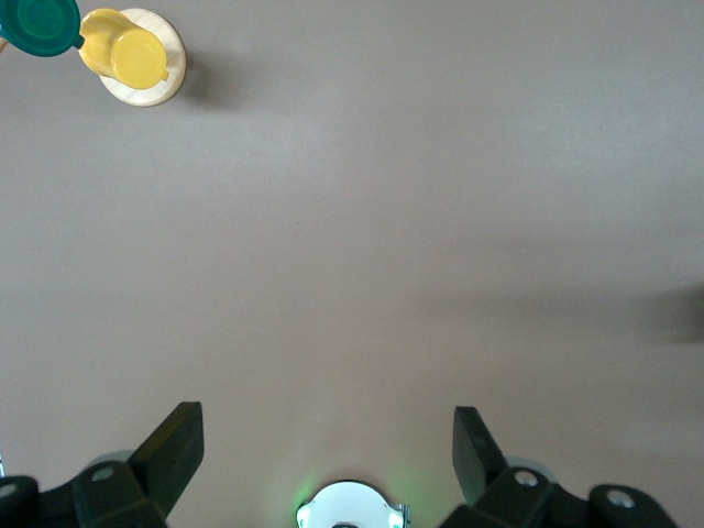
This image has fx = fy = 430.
finger alignment to the green cap at x=42, y=28 (m; use signs: + is right and down) = (-0.249, -0.244)
